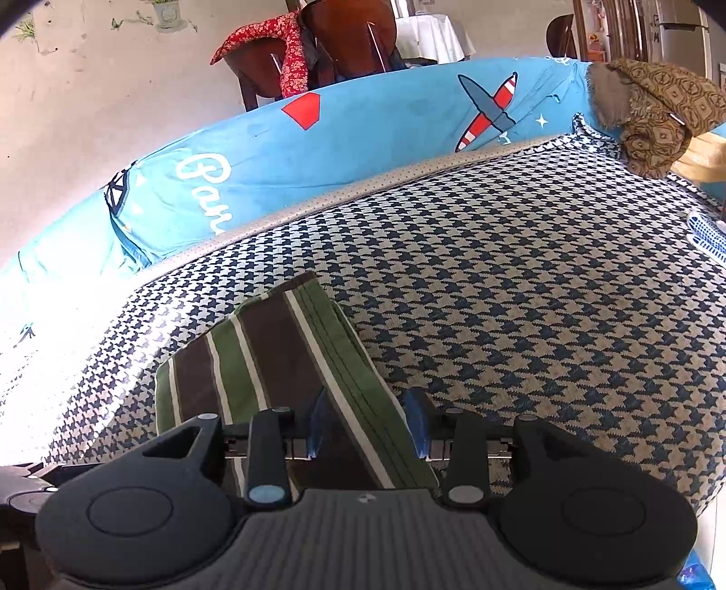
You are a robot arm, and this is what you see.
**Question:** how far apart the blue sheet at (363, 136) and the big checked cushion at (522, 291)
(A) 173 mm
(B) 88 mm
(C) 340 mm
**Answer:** C

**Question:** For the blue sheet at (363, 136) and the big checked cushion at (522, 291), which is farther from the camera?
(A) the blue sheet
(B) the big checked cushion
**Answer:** A

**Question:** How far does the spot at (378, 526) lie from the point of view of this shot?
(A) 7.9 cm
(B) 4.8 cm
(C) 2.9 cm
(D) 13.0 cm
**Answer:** B

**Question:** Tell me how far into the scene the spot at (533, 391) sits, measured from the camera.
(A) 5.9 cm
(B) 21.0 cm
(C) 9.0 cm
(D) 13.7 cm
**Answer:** B

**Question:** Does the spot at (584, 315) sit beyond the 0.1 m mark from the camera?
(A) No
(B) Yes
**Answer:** B

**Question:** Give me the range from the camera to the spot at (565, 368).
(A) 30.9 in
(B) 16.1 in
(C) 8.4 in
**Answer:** C

